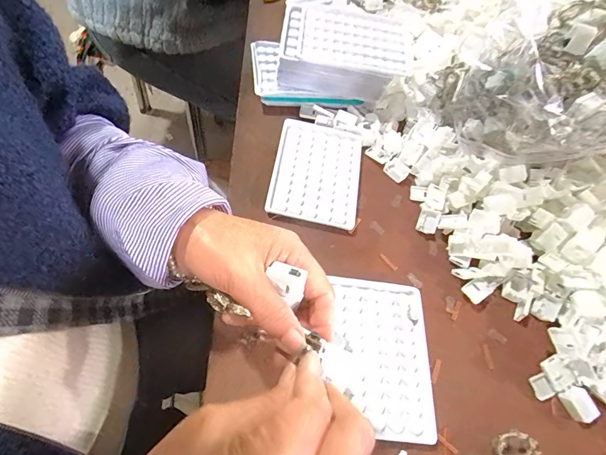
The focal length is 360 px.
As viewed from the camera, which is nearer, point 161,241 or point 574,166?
point 161,241

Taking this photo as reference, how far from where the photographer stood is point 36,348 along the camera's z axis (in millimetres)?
226

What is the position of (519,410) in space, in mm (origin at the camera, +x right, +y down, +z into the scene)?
(187, 160, 332)

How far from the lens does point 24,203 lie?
191mm

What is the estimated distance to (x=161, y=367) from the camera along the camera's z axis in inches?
16.93

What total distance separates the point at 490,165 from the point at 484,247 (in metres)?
0.085

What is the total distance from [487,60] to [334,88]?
0.543ft

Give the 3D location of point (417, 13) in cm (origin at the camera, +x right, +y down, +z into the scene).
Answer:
(16.8, -31.9, 55.1)

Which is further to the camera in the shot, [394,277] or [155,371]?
[155,371]

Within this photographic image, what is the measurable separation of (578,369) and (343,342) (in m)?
0.212

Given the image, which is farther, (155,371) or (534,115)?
(155,371)

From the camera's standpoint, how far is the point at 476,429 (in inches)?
12.47

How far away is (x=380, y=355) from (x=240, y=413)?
0.173 m

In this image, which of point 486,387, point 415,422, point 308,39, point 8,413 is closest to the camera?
point 8,413

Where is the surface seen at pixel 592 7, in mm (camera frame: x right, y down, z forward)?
(287, -219, 386)

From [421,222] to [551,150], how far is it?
129mm

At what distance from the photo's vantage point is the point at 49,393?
0.782 feet

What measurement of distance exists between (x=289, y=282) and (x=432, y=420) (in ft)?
0.592

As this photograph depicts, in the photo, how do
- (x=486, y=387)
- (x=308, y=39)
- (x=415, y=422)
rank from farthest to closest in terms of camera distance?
1. (x=308, y=39)
2. (x=486, y=387)
3. (x=415, y=422)

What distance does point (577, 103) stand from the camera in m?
0.347

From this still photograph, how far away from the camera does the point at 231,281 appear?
231 mm

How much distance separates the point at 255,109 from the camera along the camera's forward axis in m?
0.444

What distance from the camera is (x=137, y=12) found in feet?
2.083
